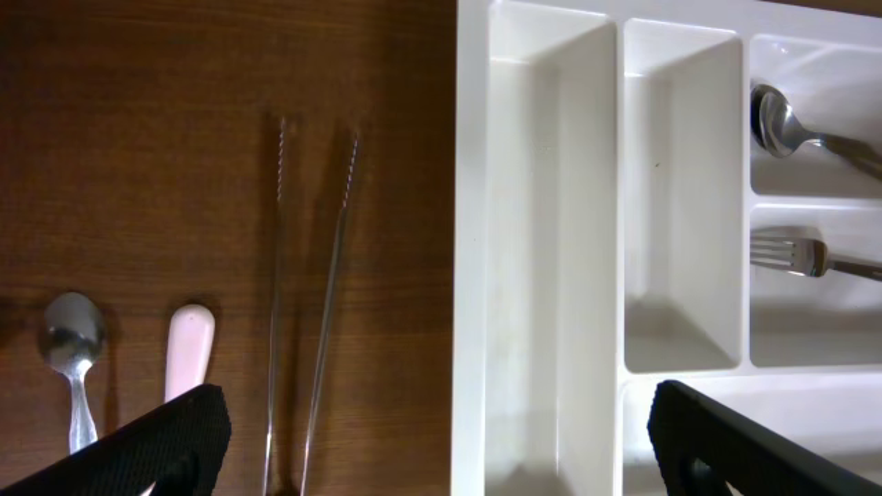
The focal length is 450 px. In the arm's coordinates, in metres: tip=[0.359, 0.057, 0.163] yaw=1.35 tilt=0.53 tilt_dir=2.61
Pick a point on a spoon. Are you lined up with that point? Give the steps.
Spoon: pixel (72, 339)
Where the gripper would land: (388, 318)
Error right in the image ≈ -0.163 m
Error up in the image ≈ -0.009 m
Image right, in the arm's axes = (cos(yaw), sin(yaw)) = (cos(1.35), sin(1.35)) = (0.219, 0.976)
Image up, in the arm's axes = (-sin(yaw), cos(yaw)) = (-0.976, 0.219)
Move = error right × image right + error up × image up = -0.163 × (0.219, 0.976) + (-0.009) × (-0.976, 0.219) = (-0.027, -0.161) m
Target = tip + move = (0.359, 0.057) + (-0.027, -0.161) = (0.332, -0.104) m
Length of the move = √((-0.027)² + (-0.161)²) = 0.163 m
Lined up (within 0.02 m)? 0.163 ≥ 0.02, so no
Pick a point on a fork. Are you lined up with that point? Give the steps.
Fork: pixel (797, 255)
Where the gripper would land: (388, 318)
Error right in the image ≈ 0.276 m
Error up in the image ≈ 0.040 m
Image right, in the arm's axes = (cos(yaw), sin(yaw)) = (cos(1.35), sin(1.35)) = (0.219, 0.976)
Image up, in the arm's axes = (-sin(yaw), cos(yaw)) = (-0.976, 0.219)
Move = error right × image right + error up × image up = 0.276 × (0.219, 0.976) + 0.040 × (-0.976, 0.219) = (0.021, 0.278) m
Target = tip + move = (0.359, 0.057) + (0.021, 0.278) = (0.380, 0.335) m
Length of the move = √(0.021² + 0.278²) = 0.279 m
Lined up (within 0.02 m)? 0.279 ≥ 0.02, so no
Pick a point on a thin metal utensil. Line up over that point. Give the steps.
Thin metal utensil: pixel (345, 207)
Where the gripper would land: (388, 318)
Error right in the image ≈ -0.026 m
Error up in the image ≈ 0.065 m
Image right, in the arm's axes = (cos(yaw), sin(yaw)) = (cos(1.35), sin(1.35)) = (0.219, 0.976)
Image up, in the arm's axes = (-sin(yaw), cos(yaw)) = (-0.976, 0.219)
Move = error right × image right + error up × image up = -0.026 × (0.219, 0.976) + 0.065 × (-0.976, 0.219) = (-0.069, -0.011) m
Target = tip + move = (0.359, 0.057) + (-0.069, -0.011) = (0.290, 0.046) m
Length of the move = √((-0.069)² + (-0.011)²) = 0.070 m
Lined up to begin with (within 0.02 m)? 0.070 ≥ 0.02, so no
